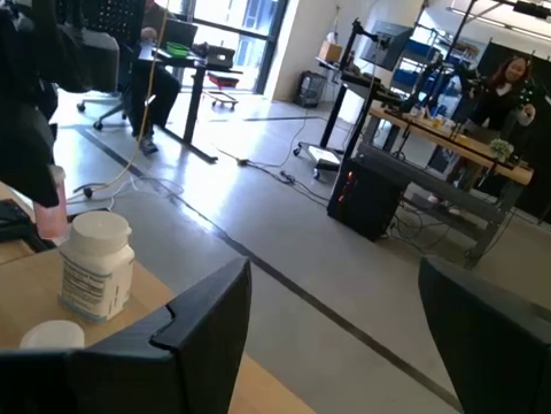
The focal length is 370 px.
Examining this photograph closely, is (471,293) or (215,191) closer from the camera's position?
(471,293)

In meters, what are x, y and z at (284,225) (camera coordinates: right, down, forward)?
(0.065, 0.130, 2.550)

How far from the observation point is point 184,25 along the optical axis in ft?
8.56

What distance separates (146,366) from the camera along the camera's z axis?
4.9 centimetres

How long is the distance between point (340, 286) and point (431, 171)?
1.41 m

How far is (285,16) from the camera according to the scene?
499.7 cm

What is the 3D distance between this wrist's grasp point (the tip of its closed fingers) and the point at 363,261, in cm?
241.3

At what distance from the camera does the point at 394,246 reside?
8.961ft

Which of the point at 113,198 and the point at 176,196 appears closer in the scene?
the point at 113,198

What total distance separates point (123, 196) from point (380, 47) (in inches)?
91.79

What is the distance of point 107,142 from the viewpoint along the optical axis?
2.90 m

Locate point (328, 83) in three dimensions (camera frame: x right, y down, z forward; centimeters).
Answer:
(83.2, -189.8, 566.6)

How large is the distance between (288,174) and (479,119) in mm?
1603

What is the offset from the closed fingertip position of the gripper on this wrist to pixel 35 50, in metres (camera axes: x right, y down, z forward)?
(-0.188, -0.129, 0.166)

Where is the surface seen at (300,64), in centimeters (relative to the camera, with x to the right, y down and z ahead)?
(36.7, -204.8, 534.9)

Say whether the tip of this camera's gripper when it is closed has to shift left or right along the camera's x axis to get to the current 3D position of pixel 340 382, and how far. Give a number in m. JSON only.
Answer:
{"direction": "right", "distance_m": 0.258}

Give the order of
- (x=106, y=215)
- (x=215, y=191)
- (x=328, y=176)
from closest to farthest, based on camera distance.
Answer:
1. (x=106, y=215)
2. (x=215, y=191)
3. (x=328, y=176)

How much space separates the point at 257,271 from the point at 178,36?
5.666 ft

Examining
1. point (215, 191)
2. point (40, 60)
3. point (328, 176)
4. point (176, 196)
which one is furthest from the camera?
point (328, 176)

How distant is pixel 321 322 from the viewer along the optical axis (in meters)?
1.84

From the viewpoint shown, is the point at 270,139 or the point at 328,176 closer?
the point at 328,176

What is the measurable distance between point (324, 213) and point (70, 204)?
1687 mm

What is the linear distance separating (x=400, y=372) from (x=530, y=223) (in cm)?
328.6

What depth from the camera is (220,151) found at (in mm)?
3340

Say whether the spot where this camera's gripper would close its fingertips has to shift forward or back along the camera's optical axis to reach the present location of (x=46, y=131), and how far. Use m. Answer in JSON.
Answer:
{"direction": "forward", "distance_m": 0.159}

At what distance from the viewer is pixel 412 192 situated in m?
3.19

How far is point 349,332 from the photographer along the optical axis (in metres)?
1.82
